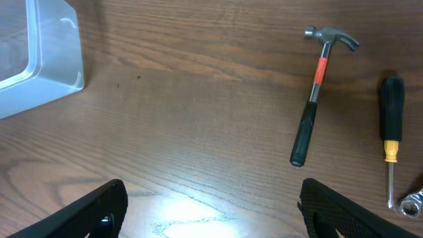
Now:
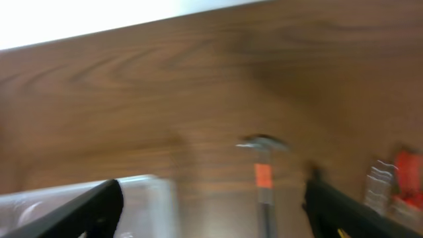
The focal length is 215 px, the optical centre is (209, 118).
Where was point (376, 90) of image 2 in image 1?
out of view
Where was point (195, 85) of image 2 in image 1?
out of view
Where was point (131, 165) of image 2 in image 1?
[168, 31]
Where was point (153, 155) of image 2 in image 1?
[195, 25]
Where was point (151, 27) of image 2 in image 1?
out of view
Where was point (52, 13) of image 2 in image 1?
out of view
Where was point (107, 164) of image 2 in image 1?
[144, 25]
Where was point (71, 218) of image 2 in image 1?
on the gripper
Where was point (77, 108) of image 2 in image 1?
out of view
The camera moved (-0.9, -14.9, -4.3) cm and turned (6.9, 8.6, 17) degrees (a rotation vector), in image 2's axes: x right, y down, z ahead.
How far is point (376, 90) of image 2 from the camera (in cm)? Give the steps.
In image 1: out of view, so can't triangulate
Depth by eye ≈ 34.9 cm
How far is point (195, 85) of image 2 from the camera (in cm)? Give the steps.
In image 1: out of view, so can't triangulate
Depth by eye ≈ 39.4 cm
